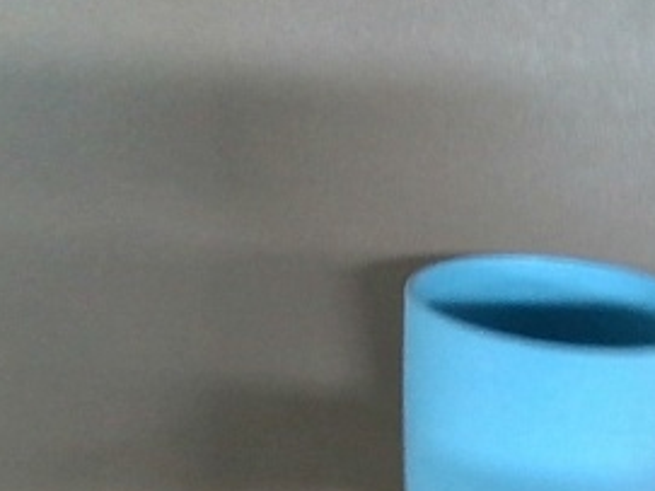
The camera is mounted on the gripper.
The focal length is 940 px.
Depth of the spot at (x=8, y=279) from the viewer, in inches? 11.6 inches.
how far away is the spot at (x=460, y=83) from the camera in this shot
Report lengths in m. I'd say 0.261 metres.
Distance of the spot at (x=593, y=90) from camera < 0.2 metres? nope
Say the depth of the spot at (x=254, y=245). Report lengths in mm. 279 millimetres, roughly.
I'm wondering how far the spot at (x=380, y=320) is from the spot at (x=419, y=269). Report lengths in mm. approx 20 millimetres
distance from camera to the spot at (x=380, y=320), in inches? About 10.9 inches from the camera.
